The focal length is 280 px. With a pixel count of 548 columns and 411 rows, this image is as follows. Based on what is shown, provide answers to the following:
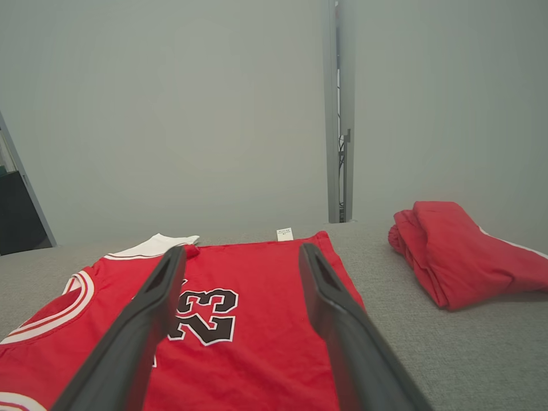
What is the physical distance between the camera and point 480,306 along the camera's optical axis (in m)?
0.30

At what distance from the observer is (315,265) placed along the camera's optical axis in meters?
0.10

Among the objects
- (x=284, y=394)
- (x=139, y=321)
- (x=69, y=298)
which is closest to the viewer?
(x=139, y=321)

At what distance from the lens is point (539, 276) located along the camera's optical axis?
0.30 metres

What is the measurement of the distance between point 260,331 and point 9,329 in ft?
1.07

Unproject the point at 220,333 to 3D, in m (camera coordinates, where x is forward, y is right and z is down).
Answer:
(0.274, -0.054, 0.131)

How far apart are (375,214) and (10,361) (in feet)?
2.75

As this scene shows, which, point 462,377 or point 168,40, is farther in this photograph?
point 168,40

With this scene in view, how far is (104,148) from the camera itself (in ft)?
2.60

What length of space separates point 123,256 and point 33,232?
1647 millimetres

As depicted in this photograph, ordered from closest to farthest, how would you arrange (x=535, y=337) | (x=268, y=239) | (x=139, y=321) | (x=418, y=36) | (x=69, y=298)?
(x=139, y=321) → (x=535, y=337) → (x=69, y=298) → (x=268, y=239) → (x=418, y=36)

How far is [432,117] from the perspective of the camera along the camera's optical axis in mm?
761

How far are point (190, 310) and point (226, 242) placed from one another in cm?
20.2

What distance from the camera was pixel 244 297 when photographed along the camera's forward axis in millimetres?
329

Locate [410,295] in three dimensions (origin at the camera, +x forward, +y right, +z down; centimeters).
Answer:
(32.4, 15.0, 10.0)

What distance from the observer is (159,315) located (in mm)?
74

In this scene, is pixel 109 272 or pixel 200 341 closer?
pixel 200 341

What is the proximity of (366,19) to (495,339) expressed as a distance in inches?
27.48

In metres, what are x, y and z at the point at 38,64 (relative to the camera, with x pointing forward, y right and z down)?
(0.714, -0.642, -0.390)

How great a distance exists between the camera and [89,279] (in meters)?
0.38

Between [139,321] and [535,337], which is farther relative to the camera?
[535,337]

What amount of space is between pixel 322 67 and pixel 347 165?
0.26 meters

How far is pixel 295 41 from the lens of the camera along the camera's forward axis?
2.346 ft
